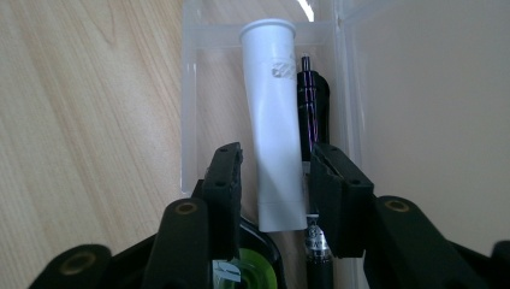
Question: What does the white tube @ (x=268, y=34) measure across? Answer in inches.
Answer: 0.7 in

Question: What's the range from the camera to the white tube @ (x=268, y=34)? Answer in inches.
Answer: 4.3 in

